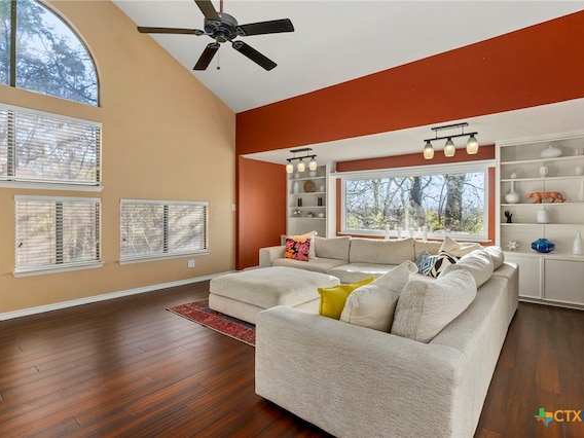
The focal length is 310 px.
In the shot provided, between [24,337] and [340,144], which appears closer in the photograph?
[24,337]

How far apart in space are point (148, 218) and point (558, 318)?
5.73 m

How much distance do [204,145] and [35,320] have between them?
11.7ft

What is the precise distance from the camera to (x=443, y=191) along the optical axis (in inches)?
214

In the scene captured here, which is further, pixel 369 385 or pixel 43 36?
pixel 43 36

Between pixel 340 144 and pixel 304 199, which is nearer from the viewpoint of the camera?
pixel 340 144

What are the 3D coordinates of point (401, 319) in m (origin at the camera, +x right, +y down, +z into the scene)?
(0.59, 0.54, 1.65)

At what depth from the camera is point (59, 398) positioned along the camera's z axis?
6.89 feet

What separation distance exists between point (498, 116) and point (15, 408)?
5.07m

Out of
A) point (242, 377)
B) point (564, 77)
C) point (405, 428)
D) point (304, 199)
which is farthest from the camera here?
point (304, 199)

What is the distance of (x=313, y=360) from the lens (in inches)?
67.8

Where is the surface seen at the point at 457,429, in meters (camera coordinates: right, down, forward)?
(0.71, 0.90, 1.31)

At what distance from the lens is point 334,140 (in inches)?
190

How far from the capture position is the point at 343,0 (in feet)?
11.3

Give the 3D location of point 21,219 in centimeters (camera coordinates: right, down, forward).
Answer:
(-326, 1, 372)

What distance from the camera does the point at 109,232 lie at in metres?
4.46

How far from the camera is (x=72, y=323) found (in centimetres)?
348

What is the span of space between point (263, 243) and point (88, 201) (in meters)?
3.50

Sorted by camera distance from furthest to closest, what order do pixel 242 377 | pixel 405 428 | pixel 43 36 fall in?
pixel 43 36
pixel 242 377
pixel 405 428

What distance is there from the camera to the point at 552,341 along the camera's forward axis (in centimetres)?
299

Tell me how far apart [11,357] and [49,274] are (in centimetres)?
148

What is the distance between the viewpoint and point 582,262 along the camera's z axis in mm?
3853

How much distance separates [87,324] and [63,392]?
1445 millimetres
